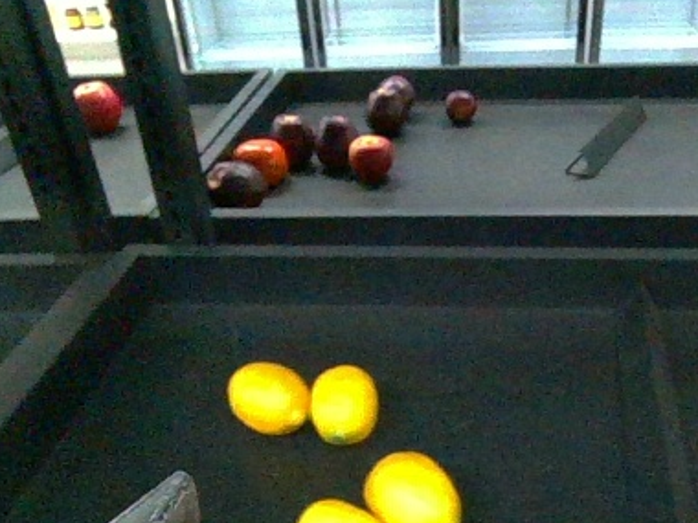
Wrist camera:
What's the range from the camera to point (292,375) in centimetres?

~73.9 cm

Is it more than 200 cm from the camera to point (337,461)?

no

I need to know if point (337,463) is closer than 90 cm to the camera.

yes

Point (454,408) is how far from the camera in centimetres?

~72.7 cm

Which object lies further away from the lens, point (340,138) or point (32,142)?

point (340,138)

